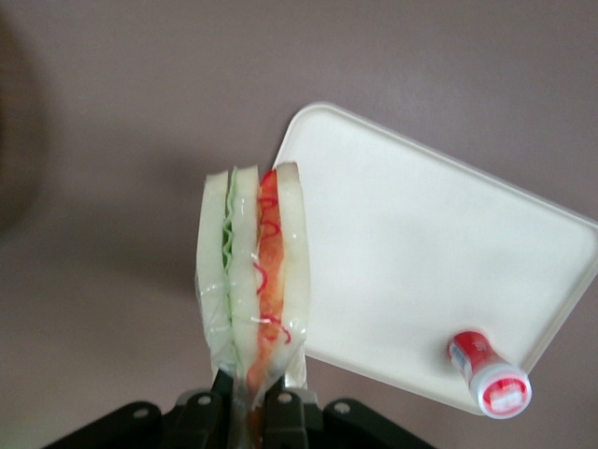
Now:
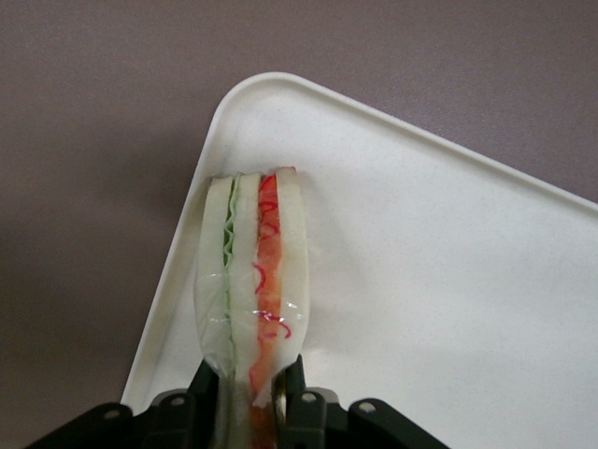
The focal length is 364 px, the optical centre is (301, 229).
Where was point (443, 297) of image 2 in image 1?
[406, 224]
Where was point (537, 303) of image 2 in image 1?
[455, 227]
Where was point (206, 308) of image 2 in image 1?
moved
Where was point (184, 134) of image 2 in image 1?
[269, 134]
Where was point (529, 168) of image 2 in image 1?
[450, 155]
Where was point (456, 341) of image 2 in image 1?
[412, 249]
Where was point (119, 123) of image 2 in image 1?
[234, 128]
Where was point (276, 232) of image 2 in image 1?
moved
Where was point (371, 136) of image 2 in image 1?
[369, 137]
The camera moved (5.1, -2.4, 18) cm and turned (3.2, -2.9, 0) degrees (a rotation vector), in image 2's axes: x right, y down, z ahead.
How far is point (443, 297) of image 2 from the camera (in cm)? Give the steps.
Match in image 1: (406, 224)
Lens distortion: small
With the camera's turn undone = (406, 224) rotated by (-3.2, 2.9, 0) degrees = (426, 244)
Shift in y = 244 - 297 = -53 px
Pixels from centre = 244 - 229 = 15 px
Depth = (focal length × move down - pixels from centre × move ahead) / shift = (364 × (-2.4) - 15 × 18) / (-53) = (-873.6 - 270) / (-53) = -1143.6 / (-53) = 21.6 cm
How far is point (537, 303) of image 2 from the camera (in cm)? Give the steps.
Match in image 1: (455, 227)
Lens distortion: small
With the camera's turn undone = (455, 227) rotated by (-3.2, 2.9, 0) degrees = (477, 248)
Shift in x = 477 - 537 = -60 px
Pixels from centre = 477 - 301 = 176 px
Depth = (focal length × move right - pixels from centre × move ahead) / shift = (364 × 5.1 - 176 × 18) / (-60) = (1856.4 - 3168) / (-60) = -1311.6 / (-60) = 21.9 cm
